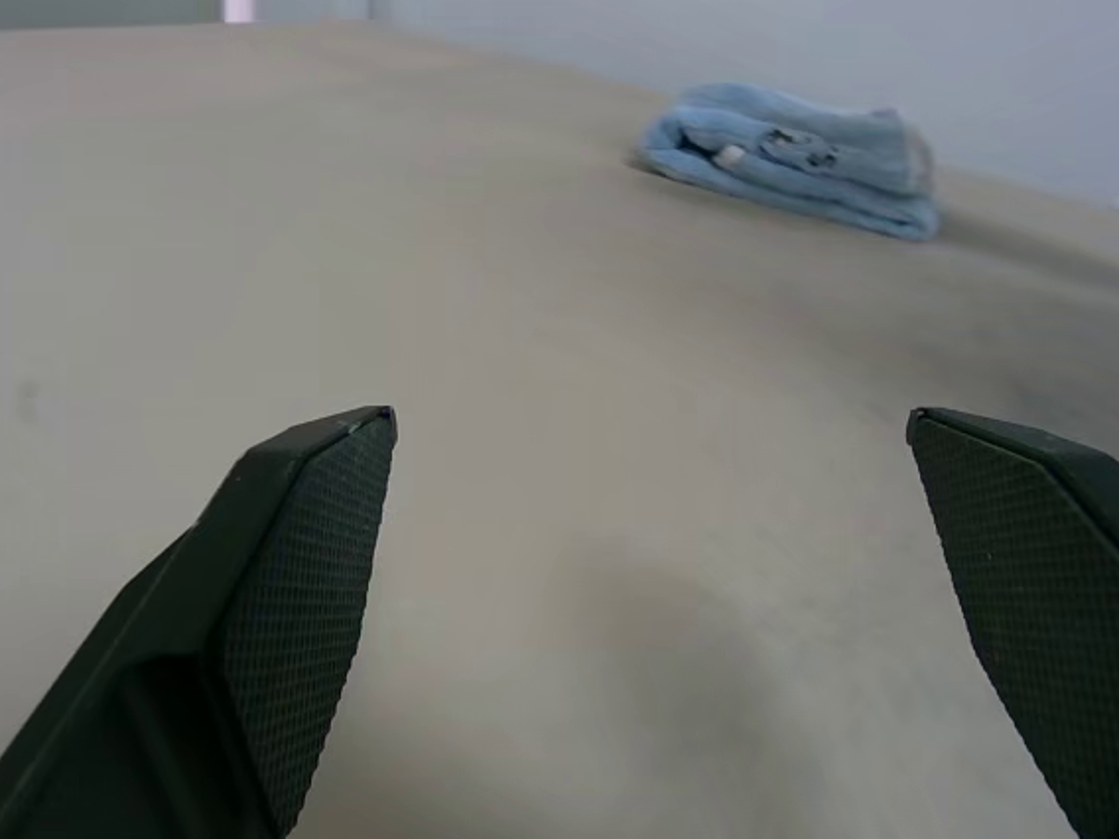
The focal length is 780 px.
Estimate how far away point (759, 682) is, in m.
0.15
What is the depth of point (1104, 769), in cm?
6.5
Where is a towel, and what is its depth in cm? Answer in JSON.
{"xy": [789, 160], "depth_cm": 46.8}
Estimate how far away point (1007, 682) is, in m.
0.08
